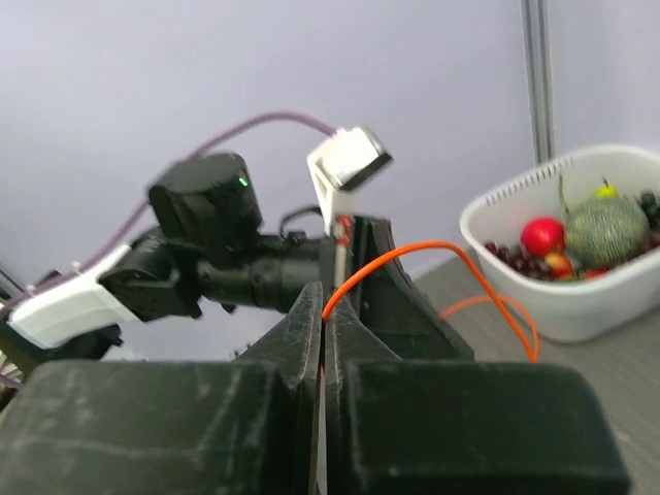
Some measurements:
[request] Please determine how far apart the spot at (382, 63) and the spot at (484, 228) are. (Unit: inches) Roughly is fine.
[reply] ~14 in
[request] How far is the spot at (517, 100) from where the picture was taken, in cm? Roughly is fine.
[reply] ~81 cm
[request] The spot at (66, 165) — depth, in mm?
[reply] ~611 mm
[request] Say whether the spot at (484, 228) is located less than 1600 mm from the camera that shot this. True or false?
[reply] true
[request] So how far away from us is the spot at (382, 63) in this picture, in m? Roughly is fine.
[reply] ~0.70 m
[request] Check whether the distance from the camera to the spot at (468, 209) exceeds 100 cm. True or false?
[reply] false
